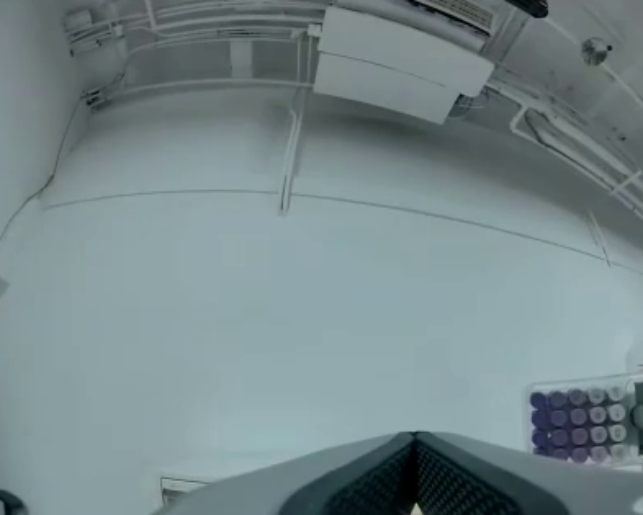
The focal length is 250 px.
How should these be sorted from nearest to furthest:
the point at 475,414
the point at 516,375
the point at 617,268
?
the point at 475,414, the point at 516,375, the point at 617,268

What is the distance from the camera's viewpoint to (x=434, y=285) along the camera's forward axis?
99.9 centimetres

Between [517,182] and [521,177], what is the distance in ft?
0.40

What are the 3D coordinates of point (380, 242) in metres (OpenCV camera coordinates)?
(0.260, -0.072, 1.110)

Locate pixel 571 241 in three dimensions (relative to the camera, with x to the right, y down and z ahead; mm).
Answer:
(1811, -241, 1258)

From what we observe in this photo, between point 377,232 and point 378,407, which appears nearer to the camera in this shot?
point 378,407

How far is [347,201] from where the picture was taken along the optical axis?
123.4cm

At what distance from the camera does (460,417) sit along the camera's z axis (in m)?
0.69

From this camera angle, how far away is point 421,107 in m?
1.40

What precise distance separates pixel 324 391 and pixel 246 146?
1331mm

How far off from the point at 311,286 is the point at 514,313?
3.186ft

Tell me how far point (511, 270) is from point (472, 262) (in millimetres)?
265

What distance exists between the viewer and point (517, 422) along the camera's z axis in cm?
64.5

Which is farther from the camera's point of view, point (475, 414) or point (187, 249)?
point (187, 249)

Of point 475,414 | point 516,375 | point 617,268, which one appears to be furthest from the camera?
point 617,268

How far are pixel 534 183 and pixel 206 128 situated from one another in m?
2.40

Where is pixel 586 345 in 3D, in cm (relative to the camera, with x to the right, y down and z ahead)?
(148.9, 44.1, 81.2)

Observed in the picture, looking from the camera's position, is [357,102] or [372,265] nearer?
[372,265]

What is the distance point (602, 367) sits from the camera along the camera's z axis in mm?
730

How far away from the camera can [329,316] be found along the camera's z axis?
917 millimetres

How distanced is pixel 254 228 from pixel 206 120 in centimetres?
100.4

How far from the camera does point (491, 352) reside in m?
0.82

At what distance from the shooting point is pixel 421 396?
744mm
